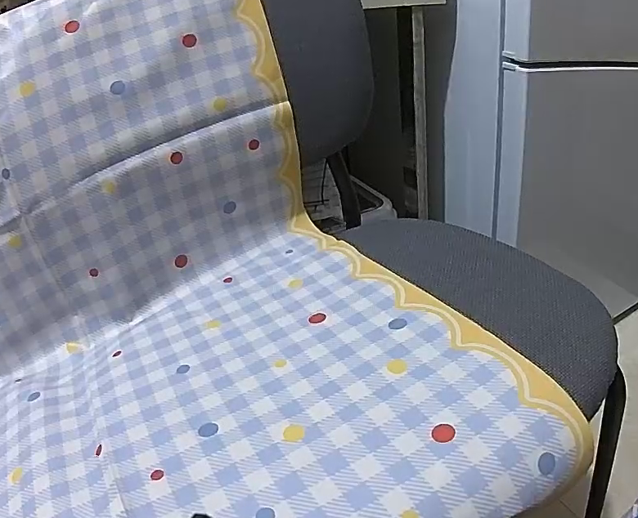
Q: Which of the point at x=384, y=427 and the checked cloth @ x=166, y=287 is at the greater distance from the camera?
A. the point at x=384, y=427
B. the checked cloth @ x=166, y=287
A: B
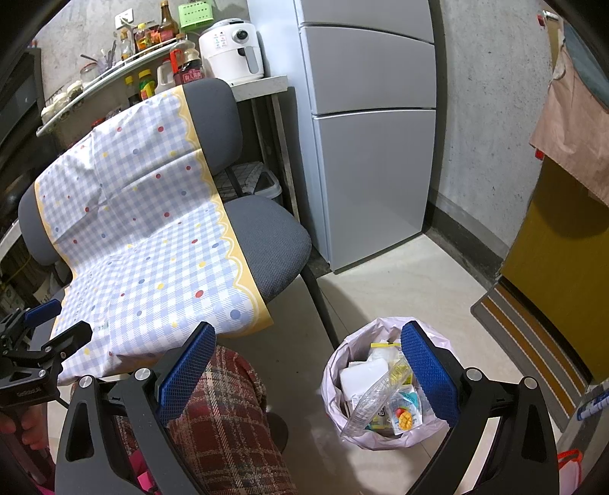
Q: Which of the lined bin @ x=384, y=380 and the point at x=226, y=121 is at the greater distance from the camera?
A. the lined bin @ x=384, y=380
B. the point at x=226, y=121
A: B
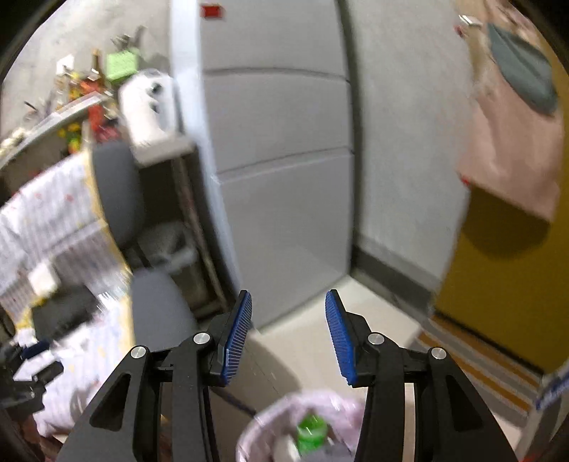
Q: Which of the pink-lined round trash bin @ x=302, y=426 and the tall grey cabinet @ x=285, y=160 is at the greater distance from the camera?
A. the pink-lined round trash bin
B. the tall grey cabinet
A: B
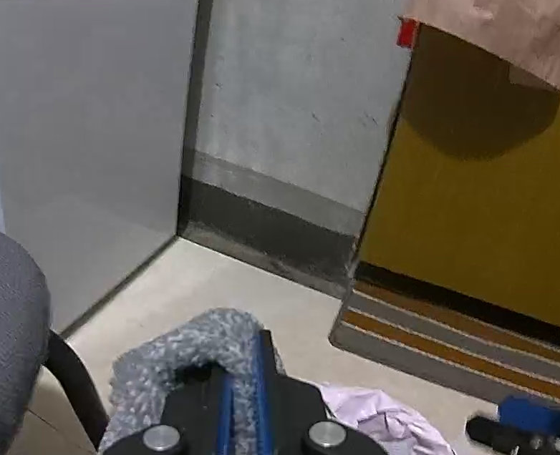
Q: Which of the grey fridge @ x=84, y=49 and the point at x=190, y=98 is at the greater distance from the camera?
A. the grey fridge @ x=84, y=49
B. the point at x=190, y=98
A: B
